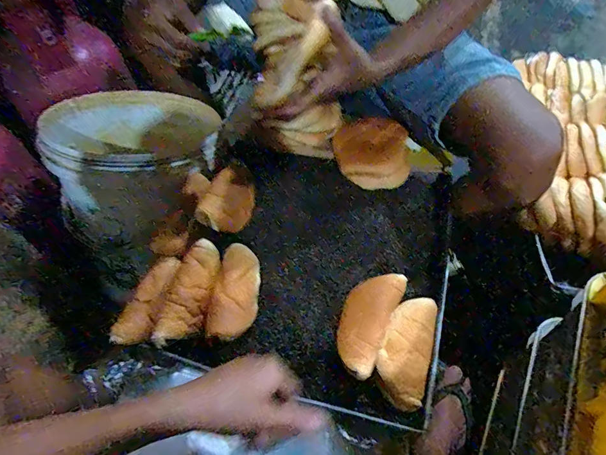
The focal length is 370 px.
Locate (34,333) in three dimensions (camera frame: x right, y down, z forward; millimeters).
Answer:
(-358, 142, 501)

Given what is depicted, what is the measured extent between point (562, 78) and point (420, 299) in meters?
0.808

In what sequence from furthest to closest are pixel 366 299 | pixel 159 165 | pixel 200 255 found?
pixel 159 165, pixel 200 255, pixel 366 299

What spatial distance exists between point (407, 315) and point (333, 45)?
412 mm

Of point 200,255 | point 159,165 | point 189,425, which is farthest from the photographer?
point 159,165

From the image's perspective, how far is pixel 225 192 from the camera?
0.601 metres

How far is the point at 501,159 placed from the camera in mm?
602

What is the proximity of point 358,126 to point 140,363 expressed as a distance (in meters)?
0.539

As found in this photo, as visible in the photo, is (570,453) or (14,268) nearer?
(570,453)

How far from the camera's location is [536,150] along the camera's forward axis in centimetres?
57.6

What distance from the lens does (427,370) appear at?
48.8 centimetres

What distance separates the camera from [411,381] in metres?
0.475

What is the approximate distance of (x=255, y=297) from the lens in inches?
21.80

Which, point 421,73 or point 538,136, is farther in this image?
point 421,73

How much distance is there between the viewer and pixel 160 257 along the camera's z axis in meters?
0.602

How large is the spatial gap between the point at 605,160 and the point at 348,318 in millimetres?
628

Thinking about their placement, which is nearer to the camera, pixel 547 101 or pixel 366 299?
pixel 366 299

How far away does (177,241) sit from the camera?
0.598 meters

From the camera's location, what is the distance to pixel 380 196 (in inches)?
25.97

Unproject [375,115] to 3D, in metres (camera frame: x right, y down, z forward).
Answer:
(0.138, -0.212, 0.692)

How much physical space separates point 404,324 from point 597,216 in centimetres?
40.6

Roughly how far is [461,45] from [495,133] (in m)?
0.152

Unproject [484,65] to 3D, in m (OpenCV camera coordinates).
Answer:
(0.267, -0.237, 0.528)
